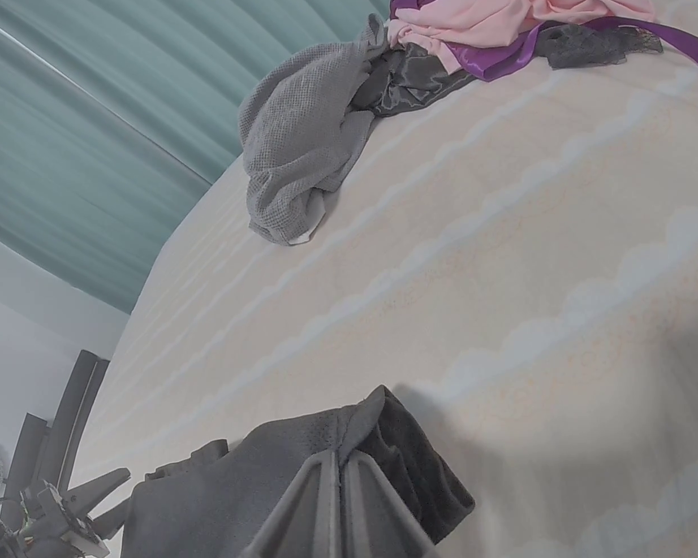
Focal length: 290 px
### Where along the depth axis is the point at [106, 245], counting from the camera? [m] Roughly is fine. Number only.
1.72

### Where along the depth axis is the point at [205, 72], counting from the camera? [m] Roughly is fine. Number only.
1.12

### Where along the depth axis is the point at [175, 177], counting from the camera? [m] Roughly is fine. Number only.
1.48

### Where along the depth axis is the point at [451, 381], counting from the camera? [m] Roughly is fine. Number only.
0.12

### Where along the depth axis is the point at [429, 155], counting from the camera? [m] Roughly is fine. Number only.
0.22

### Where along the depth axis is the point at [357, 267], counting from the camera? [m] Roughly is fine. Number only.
0.20

